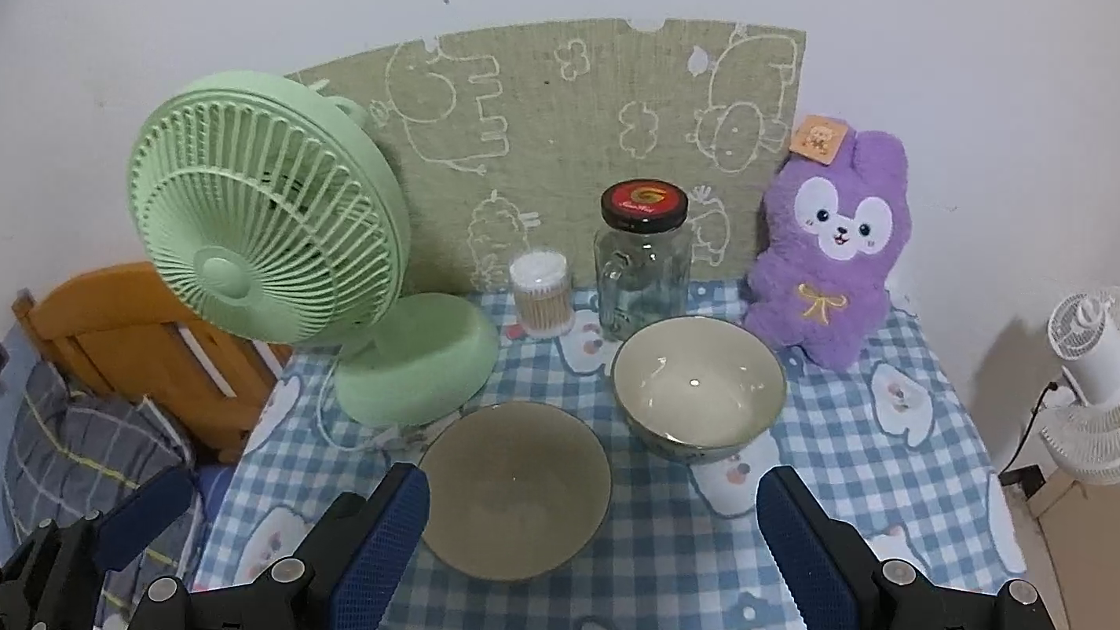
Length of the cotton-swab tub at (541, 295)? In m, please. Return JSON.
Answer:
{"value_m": 0.083}
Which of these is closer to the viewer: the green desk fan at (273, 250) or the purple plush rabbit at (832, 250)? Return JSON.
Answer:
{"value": "green desk fan"}
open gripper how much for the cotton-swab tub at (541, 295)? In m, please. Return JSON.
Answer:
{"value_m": 0.053}
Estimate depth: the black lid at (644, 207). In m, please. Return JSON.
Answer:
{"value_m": 0.372}
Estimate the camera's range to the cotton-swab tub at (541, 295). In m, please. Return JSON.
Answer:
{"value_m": 0.432}
